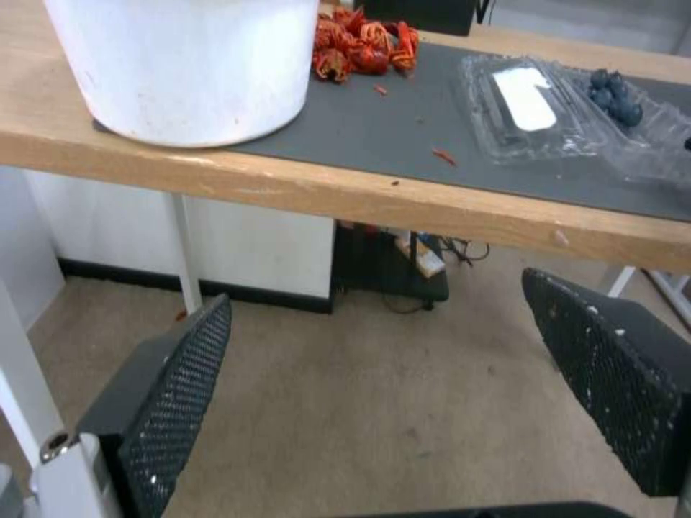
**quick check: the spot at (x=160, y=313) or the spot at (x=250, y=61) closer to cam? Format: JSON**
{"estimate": "spot at (x=250, y=61)"}

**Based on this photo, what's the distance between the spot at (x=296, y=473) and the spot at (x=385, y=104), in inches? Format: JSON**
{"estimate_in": 29.3}

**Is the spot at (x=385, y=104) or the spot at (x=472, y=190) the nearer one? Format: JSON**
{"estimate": "spot at (x=472, y=190)"}

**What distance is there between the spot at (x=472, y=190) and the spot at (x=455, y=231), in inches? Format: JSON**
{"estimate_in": 1.2}

